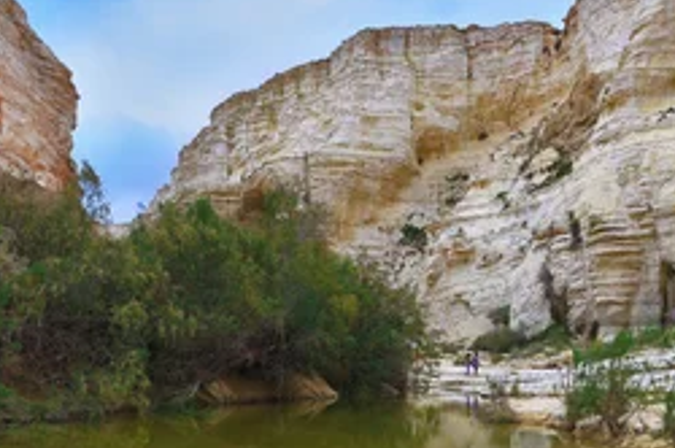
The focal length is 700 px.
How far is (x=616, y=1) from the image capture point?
29.2 meters

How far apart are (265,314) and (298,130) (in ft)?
97.5

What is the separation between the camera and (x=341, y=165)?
36.9 metres

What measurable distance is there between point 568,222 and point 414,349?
27.5 ft

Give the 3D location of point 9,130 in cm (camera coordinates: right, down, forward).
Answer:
(-1078, -294, 2435)

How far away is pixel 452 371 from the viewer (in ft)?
58.9

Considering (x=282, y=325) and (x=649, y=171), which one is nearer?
(x=282, y=325)

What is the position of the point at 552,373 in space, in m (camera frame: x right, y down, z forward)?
(4.01, 2.80, 12.44)

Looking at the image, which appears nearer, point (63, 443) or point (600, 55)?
point (63, 443)

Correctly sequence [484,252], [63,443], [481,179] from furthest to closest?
1. [481,179]
2. [484,252]
3. [63,443]

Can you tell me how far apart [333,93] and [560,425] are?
33321mm

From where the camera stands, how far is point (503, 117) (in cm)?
3783

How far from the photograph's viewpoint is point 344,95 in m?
38.8

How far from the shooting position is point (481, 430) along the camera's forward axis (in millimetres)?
8106

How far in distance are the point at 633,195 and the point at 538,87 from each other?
65.3ft

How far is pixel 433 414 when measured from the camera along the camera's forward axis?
1037 centimetres

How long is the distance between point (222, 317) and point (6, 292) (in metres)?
3.97

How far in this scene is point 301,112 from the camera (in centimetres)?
4073

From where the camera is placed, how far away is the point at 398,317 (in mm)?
13495

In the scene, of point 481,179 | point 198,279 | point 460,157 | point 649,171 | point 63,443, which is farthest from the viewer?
point 460,157

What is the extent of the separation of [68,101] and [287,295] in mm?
22906

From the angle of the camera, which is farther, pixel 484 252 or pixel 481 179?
pixel 481 179

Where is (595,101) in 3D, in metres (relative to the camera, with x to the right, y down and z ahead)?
(9.58, -4.44, 25.77)
